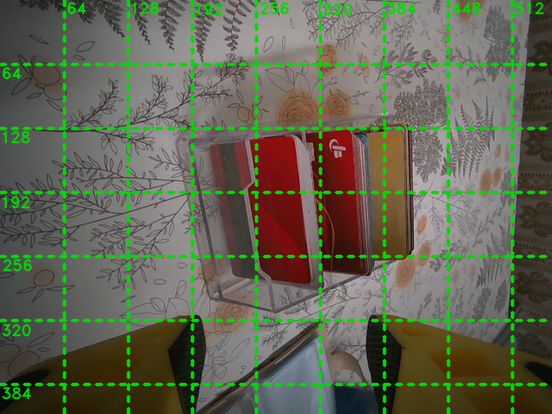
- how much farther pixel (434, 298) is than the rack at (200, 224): 21.9 centimeters
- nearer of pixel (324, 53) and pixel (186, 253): Pixel (186, 253)
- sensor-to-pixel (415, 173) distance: 35.5 centimeters
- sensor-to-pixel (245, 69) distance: 21.2 centimeters
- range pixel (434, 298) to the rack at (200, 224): 34.7 centimeters
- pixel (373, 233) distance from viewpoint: 20.9 centimeters
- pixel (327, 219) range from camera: 20.1 centimeters
